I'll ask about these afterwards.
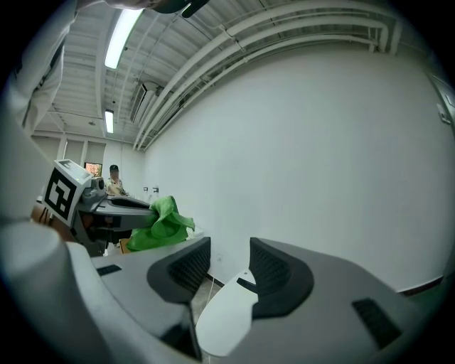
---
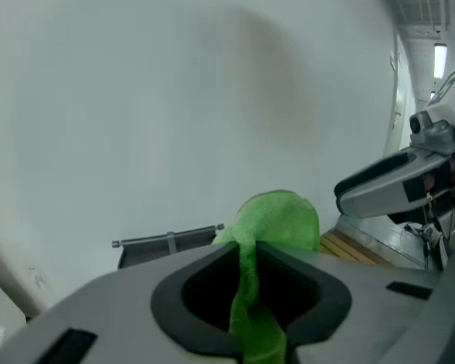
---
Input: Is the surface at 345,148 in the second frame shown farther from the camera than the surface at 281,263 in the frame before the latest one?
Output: Yes
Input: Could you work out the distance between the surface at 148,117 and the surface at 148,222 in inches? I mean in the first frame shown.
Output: 103.6
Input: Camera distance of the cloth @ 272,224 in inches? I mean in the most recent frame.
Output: 4.5
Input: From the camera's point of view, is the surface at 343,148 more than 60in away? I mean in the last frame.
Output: No
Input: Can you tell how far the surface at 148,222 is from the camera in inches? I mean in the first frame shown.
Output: 6.0
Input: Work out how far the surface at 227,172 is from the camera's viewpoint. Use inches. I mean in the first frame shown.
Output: 40.5
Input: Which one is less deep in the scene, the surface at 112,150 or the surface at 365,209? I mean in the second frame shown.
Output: surface at 365,209
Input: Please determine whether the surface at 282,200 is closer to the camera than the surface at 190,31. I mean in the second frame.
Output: Yes
